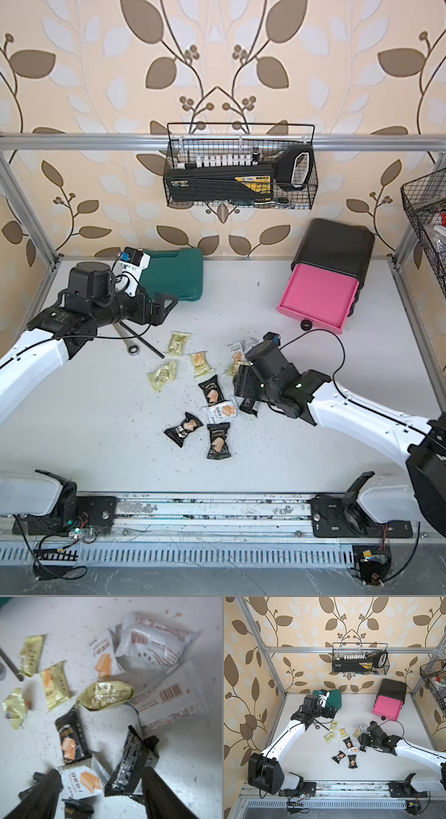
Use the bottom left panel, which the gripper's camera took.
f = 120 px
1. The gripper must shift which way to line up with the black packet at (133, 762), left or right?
right
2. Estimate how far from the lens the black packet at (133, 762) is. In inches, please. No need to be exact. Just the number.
5
